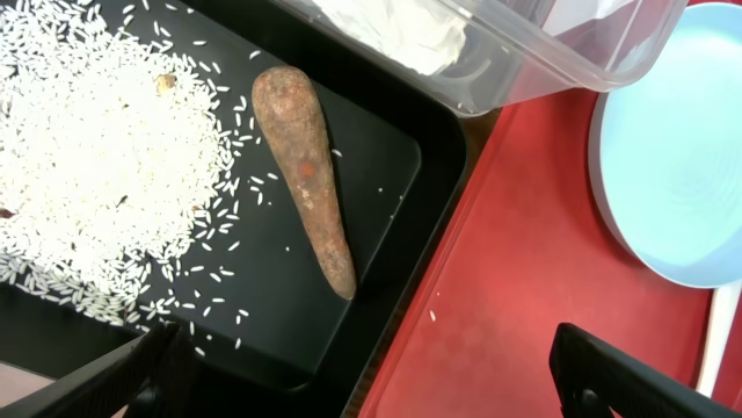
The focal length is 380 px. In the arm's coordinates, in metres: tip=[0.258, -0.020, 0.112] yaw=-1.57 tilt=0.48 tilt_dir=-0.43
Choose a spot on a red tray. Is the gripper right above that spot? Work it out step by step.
Red tray: pixel (531, 271)
Where the gripper would land: (327, 268)
Gap right in the image ≈ 0.134 m
Gap up in the image ≈ -0.009 m
Image right, in the arm's axes = (cos(yaw), sin(yaw)) = (cos(-1.57), sin(-1.57)) = (0.001, -1.000)
Image up, in the arm's axes = (-sin(yaw), cos(yaw)) = (1.000, 0.001)
Move = gap right × image right + gap up × image up = 0.134 × (0.001, -1.000) + (-0.009) × (1.000, 0.001) = (-0.009, -0.134) m
New position = tip + move = (0.258, -0.020) + (-0.009, -0.134) = (0.249, -0.154) m
Distance to move = √((-0.009)² + (-0.134)²) = 0.134 m
Lined up (within 0.02 m)? 0.134 ≥ 0.02, so no
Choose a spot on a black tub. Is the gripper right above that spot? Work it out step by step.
Black tub: pixel (310, 336)
Where the gripper would land: (327, 268)
Gap right in the image ≈ -0.008 m
Gap up in the image ≈ -0.042 m
Image right, in the arm's axes = (cos(yaw), sin(yaw)) = (cos(-1.57), sin(-1.57)) = (0.001, -1.000)
Image up, in the arm's axes = (-sin(yaw), cos(yaw)) = (1.000, 0.001)
Move = gap right × image right + gap up × image up = -0.008 × (0.001, -1.000) + (-0.042) × (1.000, 0.001) = (-0.042, 0.008) m
New position = tip + move = (0.258, -0.020) + (-0.042, 0.008) = (0.216, -0.012) m
Distance to move = √((-0.042)² + 0.008²) = 0.043 m
Lined up (within 0.02 m)? 0.043 ≥ 0.02, so no
